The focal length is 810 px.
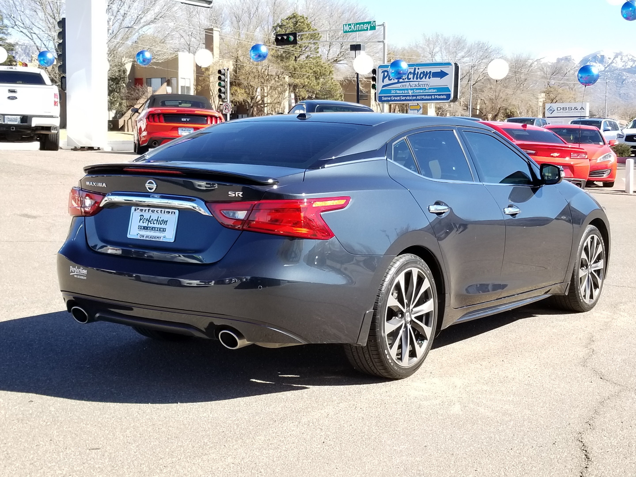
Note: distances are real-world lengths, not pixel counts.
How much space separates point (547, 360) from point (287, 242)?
220 centimetres

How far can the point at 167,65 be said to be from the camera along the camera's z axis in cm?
6550

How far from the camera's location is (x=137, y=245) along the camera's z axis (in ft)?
14.4

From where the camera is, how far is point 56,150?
21.0 meters

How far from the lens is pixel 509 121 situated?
37.7 meters

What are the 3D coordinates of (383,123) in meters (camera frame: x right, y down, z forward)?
(0.41, -0.72, 5.05)

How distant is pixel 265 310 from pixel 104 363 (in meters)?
1.45

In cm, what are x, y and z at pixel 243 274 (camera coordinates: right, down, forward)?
(-38, 18, 407)

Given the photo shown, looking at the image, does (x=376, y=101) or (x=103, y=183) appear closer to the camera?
(x=103, y=183)

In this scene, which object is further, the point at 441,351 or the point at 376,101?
the point at 376,101

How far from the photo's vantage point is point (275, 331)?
4.14m

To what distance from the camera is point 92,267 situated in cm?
449

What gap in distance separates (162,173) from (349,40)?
72.9 m

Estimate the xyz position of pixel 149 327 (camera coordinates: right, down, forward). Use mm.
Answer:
(-917, 483, 4391)

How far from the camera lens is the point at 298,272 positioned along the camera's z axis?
4.08 metres

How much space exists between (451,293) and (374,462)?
1764 millimetres

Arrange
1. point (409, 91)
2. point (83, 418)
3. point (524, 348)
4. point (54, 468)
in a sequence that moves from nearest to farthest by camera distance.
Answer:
point (54, 468) → point (83, 418) → point (524, 348) → point (409, 91)

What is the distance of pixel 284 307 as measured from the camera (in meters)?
4.10

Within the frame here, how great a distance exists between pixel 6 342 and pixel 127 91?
62583mm

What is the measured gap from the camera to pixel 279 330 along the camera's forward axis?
13.6 feet

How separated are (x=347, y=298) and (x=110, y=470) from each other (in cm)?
151

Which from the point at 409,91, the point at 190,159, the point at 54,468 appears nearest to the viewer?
the point at 54,468
